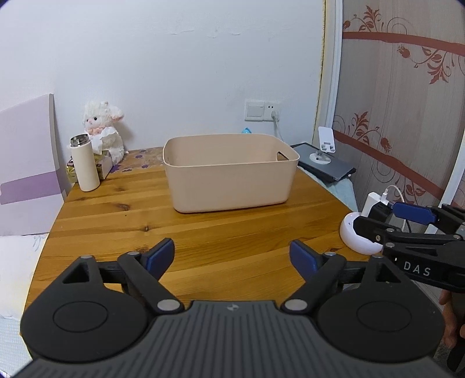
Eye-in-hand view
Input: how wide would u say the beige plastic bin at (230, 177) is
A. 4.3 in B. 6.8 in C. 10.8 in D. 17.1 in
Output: C
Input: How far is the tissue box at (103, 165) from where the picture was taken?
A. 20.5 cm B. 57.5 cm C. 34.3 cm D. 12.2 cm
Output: B
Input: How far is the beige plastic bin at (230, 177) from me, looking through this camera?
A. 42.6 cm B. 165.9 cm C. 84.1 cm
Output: A
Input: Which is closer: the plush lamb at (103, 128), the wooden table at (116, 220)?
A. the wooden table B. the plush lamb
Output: A
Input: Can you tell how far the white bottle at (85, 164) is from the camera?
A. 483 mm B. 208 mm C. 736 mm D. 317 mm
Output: A
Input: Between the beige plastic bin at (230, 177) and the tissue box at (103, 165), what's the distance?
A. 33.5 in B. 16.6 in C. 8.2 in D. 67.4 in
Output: B
